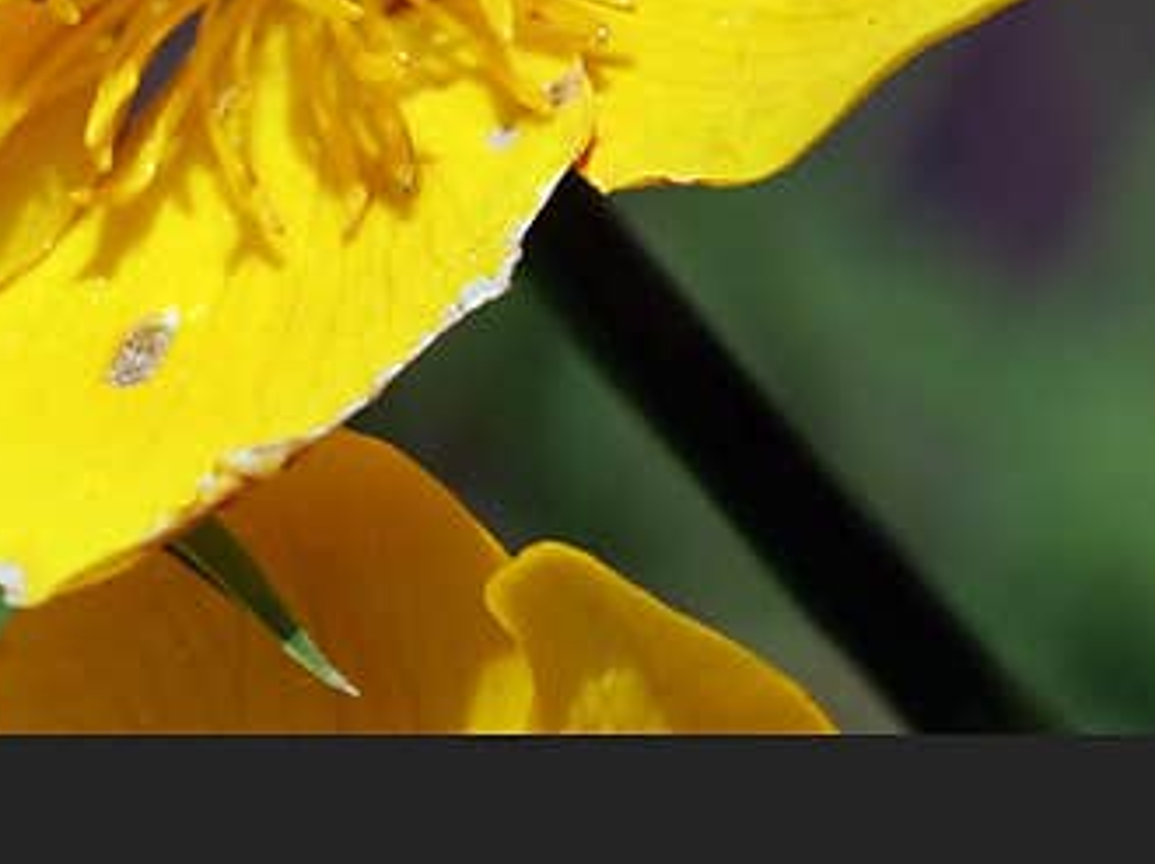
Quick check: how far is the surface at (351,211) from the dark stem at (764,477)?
0.9 cm.
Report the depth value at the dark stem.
8.9 cm.
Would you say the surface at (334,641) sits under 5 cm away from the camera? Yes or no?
No.
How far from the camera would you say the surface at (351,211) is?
9.4 cm.
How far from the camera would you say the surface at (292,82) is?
9.7 cm.
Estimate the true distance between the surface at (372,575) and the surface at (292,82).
1.2 cm.
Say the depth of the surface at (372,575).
8.7 cm.
